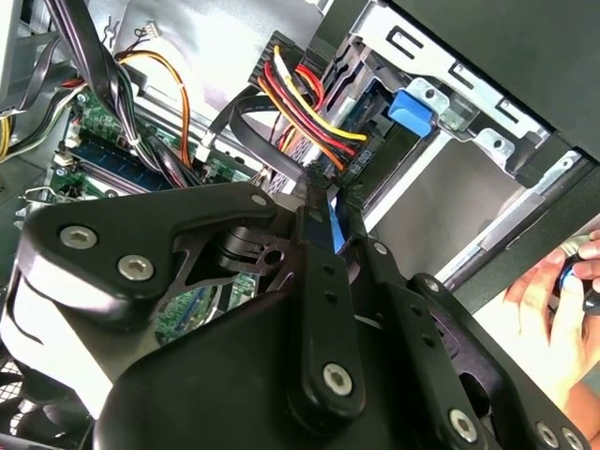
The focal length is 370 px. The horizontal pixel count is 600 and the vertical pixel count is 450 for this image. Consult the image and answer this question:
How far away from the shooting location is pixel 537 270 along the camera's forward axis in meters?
0.36

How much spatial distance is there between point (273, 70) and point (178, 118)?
17.2 centimetres

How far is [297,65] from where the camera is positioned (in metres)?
0.16

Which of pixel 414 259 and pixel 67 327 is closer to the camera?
pixel 67 327

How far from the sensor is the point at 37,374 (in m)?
0.32

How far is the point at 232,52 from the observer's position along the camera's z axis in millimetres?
275

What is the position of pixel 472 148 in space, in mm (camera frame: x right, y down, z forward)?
(105, -45, 222)

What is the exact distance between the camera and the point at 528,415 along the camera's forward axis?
0.08m

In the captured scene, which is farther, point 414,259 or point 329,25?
point 414,259

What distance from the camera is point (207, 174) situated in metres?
0.32

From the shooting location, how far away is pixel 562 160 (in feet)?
0.46

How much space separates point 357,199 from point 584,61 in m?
0.09

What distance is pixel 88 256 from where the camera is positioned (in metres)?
0.07

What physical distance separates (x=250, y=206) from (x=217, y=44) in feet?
0.70

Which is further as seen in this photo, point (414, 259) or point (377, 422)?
point (414, 259)

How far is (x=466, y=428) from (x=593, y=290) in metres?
0.36

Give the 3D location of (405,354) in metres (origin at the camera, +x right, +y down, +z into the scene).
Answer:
(0.023, 0.028, 0.079)

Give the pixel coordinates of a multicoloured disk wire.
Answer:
(305,103)
